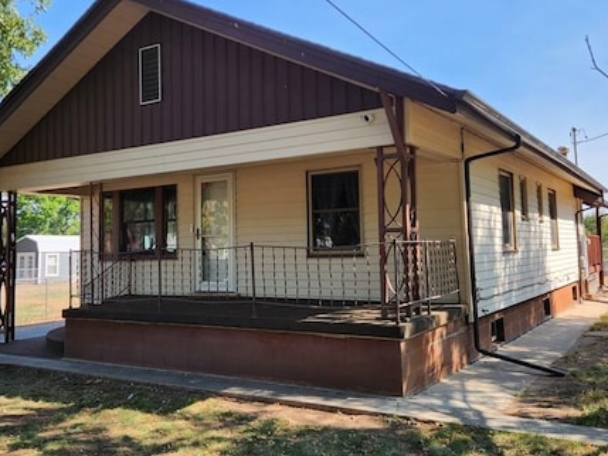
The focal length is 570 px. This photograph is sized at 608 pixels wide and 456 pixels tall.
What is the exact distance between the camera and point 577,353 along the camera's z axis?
9.06 m

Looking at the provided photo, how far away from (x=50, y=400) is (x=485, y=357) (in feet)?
20.0

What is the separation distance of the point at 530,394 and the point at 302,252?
390 cm

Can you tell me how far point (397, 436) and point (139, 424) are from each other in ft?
8.49

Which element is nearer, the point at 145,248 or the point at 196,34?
the point at 196,34

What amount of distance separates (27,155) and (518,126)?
8.81 metres

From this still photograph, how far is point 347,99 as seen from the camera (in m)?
7.12

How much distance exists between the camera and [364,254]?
28.2 feet

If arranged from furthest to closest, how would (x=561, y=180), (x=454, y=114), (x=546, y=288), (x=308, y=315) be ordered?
(x=561, y=180)
(x=546, y=288)
(x=308, y=315)
(x=454, y=114)

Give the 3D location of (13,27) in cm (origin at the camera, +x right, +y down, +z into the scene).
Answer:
(-600, -414, 1151)

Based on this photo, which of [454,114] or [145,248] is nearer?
[454,114]

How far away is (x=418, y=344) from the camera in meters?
6.90

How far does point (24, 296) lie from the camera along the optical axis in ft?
91.4

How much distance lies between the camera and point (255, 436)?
539 cm

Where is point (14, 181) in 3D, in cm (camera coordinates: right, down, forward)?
(-560, -89, 1086)

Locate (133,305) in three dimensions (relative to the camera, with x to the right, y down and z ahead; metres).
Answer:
(-2.94, 1.33, 9.79)

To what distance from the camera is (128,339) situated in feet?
29.3

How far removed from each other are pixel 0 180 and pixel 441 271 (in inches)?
340

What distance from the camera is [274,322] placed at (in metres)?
7.40

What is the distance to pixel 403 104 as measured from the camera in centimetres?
675

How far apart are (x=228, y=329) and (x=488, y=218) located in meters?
4.61

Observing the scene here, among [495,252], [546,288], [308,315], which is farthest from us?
[546,288]
